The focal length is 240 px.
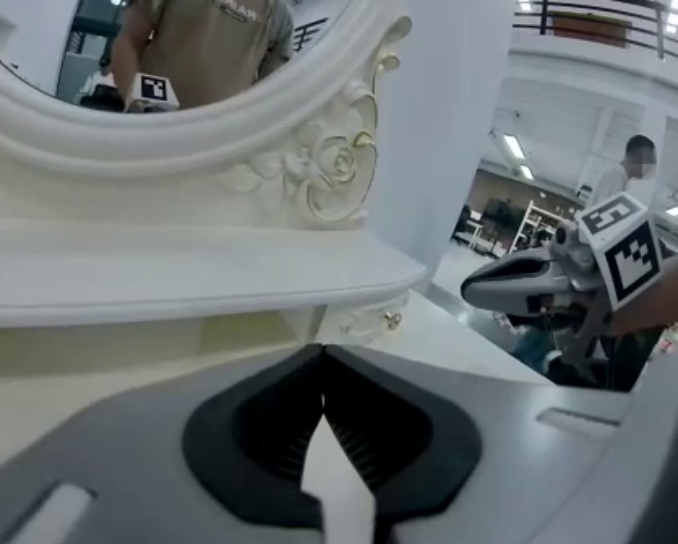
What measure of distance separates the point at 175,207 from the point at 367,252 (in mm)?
238

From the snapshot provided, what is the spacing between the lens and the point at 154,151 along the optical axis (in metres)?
0.152

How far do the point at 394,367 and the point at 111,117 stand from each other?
247 millimetres

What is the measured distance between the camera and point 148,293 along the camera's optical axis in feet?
0.426

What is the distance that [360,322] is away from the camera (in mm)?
286

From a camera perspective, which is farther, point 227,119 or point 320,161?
point 320,161

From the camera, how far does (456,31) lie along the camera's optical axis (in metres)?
0.333

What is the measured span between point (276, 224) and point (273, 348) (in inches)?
5.77

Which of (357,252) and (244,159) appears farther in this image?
(357,252)

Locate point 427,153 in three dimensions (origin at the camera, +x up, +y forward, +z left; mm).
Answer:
(248, 470, -194)

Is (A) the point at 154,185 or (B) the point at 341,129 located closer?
(A) the point at 154,185

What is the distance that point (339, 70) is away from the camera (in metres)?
0.215

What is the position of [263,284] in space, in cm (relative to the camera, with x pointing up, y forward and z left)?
(-1.1, 18.5, 5.8)

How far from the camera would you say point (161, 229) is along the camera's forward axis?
0.197 metres

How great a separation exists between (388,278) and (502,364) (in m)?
0.262

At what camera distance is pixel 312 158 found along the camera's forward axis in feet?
0.882

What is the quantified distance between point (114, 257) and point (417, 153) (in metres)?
0.505

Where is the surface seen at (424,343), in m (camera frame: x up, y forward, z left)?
(-0.106, 0.351, -0.123)

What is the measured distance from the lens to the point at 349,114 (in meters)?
0.267

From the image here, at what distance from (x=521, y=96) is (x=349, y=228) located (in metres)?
3.496

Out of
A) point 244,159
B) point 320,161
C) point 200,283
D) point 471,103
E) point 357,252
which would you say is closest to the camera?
point 200,283

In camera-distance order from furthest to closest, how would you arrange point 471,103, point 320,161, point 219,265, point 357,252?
point 471,103
point 357,252
point 320,161
point 219,265

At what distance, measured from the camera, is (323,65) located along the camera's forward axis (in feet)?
0.659
